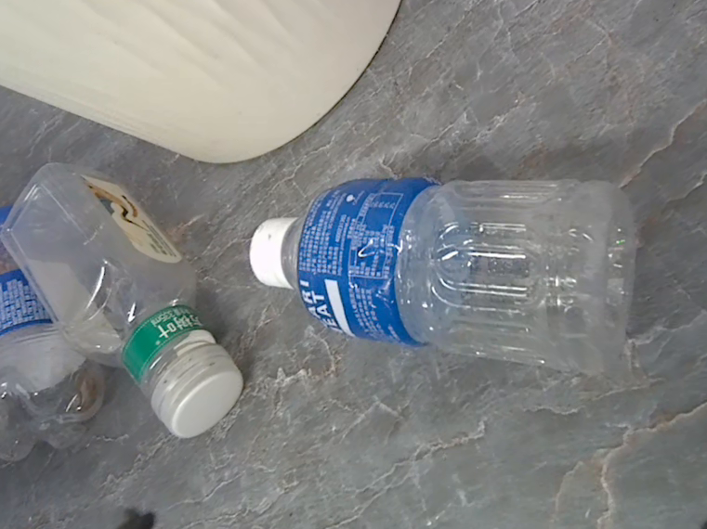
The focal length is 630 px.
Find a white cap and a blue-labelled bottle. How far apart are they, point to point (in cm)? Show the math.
White cap: pixel (270, 236), depth ~ 28.0 cm
Blue-labelled bottle: pixel (468, 267), depth ~ 21.4 cm
Gap across the image ~ 8.4 cm
Depth gap = 28.0 - 21.4 = 6.6 cm
Straight-line distance = sqrt(gap across the image**2 + depth gap**2) = sqrt(8.4**2 + 6.6**2) = 10.7 cm
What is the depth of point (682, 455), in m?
0.222
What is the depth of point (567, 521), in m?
0.234
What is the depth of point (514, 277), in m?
0.205
